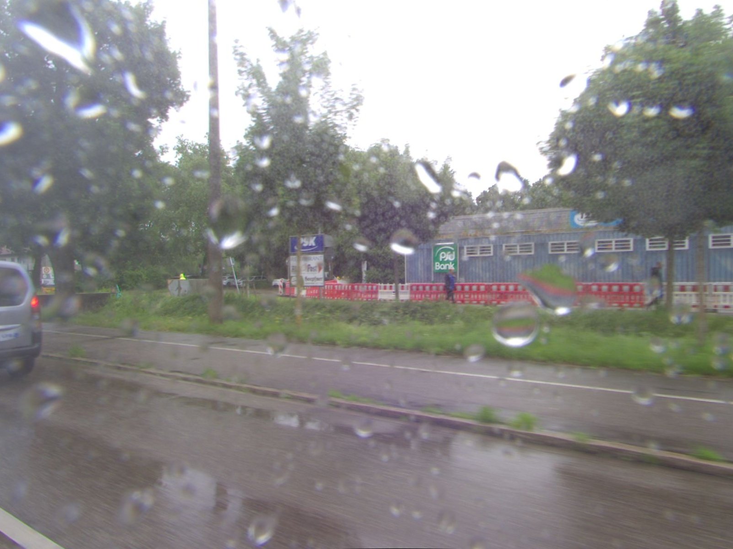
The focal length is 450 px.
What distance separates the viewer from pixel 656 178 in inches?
250

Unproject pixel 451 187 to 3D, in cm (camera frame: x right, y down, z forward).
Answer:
(364, -355, 1892)

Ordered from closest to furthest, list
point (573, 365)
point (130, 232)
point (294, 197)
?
point (573, 365), point (294, 197), point (130, 232)

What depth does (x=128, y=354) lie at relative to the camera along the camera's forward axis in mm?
9263

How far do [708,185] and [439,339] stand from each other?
5141mm

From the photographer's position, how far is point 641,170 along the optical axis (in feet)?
22.5

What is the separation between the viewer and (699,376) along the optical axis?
623 cm

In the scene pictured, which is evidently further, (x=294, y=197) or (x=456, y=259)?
(x=456, y=259)

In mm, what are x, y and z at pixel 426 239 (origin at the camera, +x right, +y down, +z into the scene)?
(2403, -1357, 17756)

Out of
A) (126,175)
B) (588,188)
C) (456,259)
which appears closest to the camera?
(588,188)

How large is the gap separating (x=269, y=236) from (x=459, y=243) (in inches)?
592

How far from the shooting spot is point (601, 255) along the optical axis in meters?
27.9

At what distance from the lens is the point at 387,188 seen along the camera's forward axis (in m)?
17.2

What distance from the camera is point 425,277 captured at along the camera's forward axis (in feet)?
115

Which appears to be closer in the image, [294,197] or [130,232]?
[294,197]

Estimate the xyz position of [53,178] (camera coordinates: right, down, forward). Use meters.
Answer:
(-10.54, -3.12, 16.02)

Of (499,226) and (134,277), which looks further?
(134,277)

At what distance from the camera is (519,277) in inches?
1222

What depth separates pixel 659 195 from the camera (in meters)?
6.43

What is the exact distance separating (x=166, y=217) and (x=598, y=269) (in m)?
57.5

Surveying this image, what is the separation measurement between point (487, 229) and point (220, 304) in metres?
25.6

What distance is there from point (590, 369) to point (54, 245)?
741 inches

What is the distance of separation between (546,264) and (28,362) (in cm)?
2870
